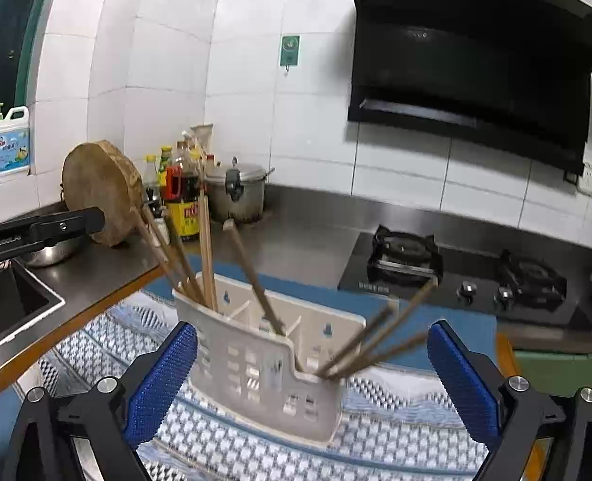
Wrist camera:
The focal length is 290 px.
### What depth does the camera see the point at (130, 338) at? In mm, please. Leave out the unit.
392

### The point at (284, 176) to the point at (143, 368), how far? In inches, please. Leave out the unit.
42.1

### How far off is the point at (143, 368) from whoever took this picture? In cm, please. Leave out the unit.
7.7

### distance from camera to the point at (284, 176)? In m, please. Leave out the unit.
1.108

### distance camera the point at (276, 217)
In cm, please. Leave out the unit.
111.6

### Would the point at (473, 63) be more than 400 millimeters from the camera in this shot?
yes

